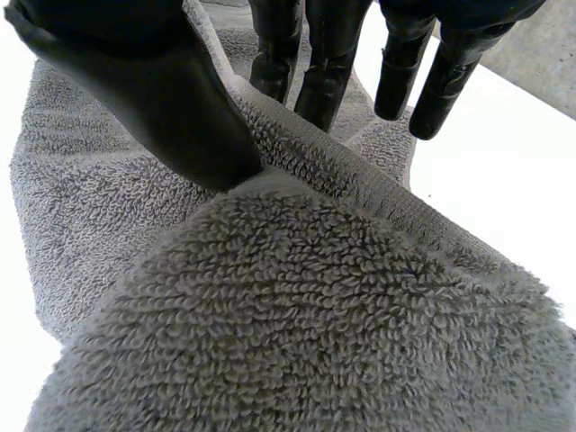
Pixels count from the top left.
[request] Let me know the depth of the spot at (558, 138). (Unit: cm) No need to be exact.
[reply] 45 cm.
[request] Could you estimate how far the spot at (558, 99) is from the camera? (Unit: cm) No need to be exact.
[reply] 52 cm.
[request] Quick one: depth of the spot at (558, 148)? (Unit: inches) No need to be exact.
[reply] 17 in.
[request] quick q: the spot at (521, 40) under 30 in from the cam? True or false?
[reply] True.
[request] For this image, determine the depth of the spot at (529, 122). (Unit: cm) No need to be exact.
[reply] 46 cm.
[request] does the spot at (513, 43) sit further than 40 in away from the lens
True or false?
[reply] False.
